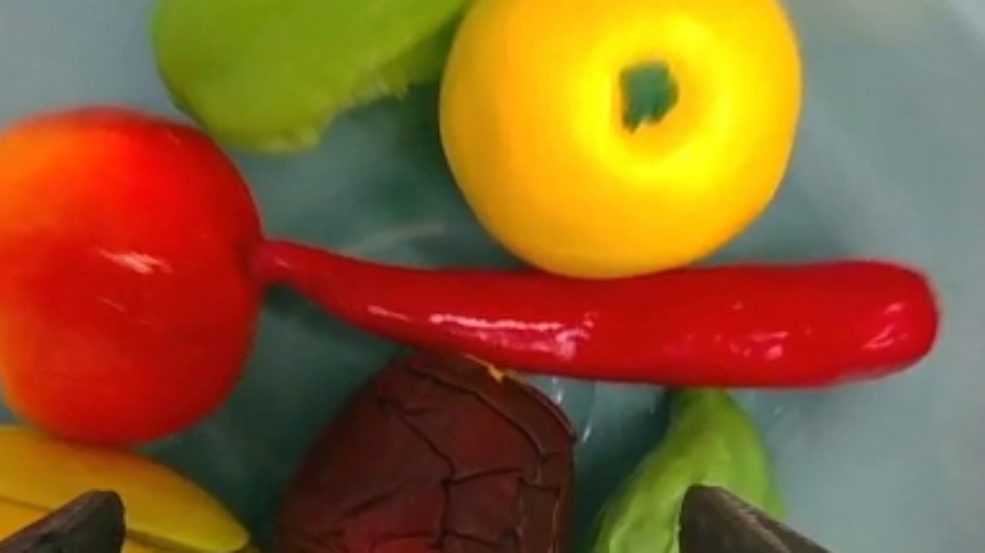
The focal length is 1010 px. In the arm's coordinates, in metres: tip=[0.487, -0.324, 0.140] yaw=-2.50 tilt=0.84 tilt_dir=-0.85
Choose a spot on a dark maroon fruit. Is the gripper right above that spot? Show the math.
Dark maroon fruit: at (433, 502)
Spot straight below the gripper: (434, 456)
Error right in the image ≈ -0.001 m
Error up in the image ≈ -0.009 m
Image right, in the arm's axes = (cos(yaw), sin(yaw)) = (cos(-2.50), sin(-2.50)) = (-0.801, -0.598)
Image up, in the arm's axes = (-sin(yaw), cos(yaw)) = (0.598, -0.801)
Move = error right × image right + error up × image up = -0.001 × (-0.801, -0.598) + (-0.009) × (0.598, -0.801) = (-0.005, 0.008) m
New position = tip + move = (0.487, -0.324) + (-0.005, 0.008) = (0.482, -0.316) m
Length of the move = √((-0.005)² + 0.008²) = 0.009 m
Lined up (within 0.02 m)? 0.009 < 0.02, so yes
